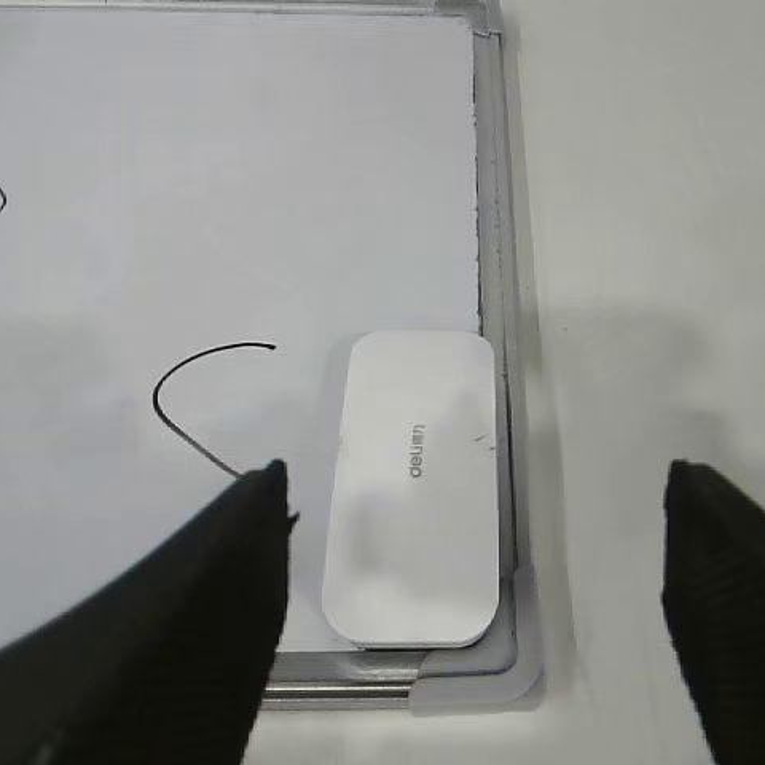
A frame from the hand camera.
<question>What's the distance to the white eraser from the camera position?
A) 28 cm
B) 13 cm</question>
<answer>A) 28 cm</answer>
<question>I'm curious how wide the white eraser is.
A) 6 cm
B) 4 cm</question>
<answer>A) 6 cm</answer>
